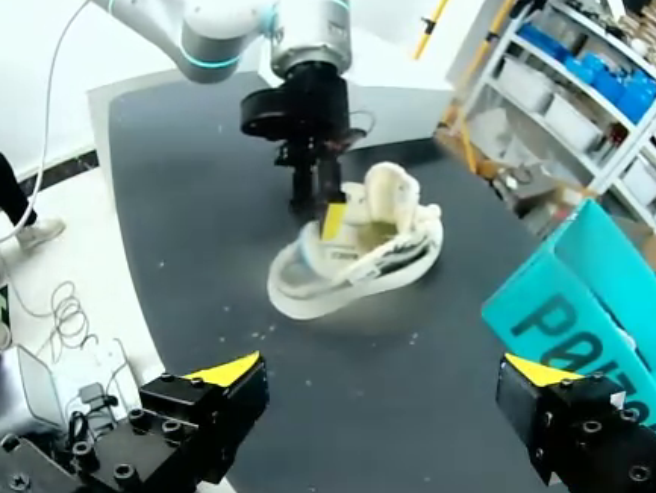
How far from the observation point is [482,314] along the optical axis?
41.2 cm

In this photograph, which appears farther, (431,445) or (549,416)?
(431,445)

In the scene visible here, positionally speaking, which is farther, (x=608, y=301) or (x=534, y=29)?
(x=534, y=29)

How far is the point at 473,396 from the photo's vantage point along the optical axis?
33.2 centimetres

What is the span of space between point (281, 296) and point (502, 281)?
1.175ft

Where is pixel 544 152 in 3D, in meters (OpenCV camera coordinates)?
(1.617, -0.739, 1.959)

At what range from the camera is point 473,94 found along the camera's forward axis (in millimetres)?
2161

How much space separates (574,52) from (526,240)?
234.8 cm

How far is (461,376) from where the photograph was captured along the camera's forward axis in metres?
0.348

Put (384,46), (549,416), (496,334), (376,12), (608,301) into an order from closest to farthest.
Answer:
(549,416), (496,334), (608,301), (384,46), (376,12)

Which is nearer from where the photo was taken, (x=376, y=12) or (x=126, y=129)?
(x=126, y=129)

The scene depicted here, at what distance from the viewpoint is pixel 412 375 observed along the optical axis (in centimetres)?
34.0

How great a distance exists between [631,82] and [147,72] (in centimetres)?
255.1

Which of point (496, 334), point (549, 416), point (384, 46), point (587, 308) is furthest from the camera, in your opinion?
point (384, 46)

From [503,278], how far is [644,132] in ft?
6.169

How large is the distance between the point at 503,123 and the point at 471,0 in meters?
1.044

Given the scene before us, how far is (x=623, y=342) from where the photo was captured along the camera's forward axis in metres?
0.235

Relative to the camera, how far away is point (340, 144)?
0.315m

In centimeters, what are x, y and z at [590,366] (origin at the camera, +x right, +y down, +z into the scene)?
(31.9, 15.4, 27.9)

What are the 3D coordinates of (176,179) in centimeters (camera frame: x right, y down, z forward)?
(-23.6, -10.0, 44.8)

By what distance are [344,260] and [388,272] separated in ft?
0.218

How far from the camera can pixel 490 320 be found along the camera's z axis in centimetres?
40.3

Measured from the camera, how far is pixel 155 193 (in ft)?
1.390
